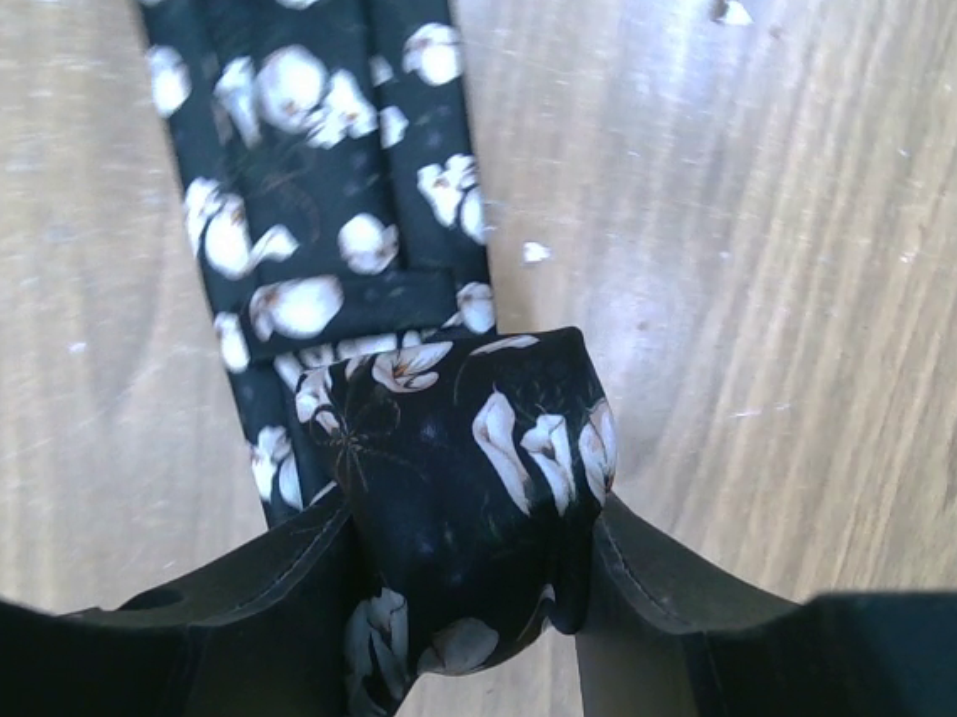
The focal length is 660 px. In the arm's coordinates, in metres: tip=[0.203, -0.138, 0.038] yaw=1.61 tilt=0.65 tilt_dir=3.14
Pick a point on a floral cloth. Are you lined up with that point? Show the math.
Floral cloth: pixel (308, 98)
Going straight down, the gripper lands at: (477, 476)
Gap right in the image: about -0.032 m
Gap up in the image: about 0.080 m
Image right, in the arm's axes = (cos(yaw), sin(yaw)) = (cos(1.61), sin(1.61)) = (-0.039, 0.999)
Image up, in the arm's axes = (-sin(yaw), cos(yaw)) = (-0.999, -0.039)
Move = gap right * image right + gap up * image up = -0.032 * (-0.039, 0.999) + 0.080 * (-0.999, -0.039) = (-0.079, -0.035) m
New position = tip + move = (0.203, -0.138) + (-0.079, -0.035) = (0.124, -0.173) m
Distance to move = sqrt((-0.079)^2 + (-0.035)^2) = 0.086 m
Lined up (within 0.02 m)? 0.086 >= 0.02, so no
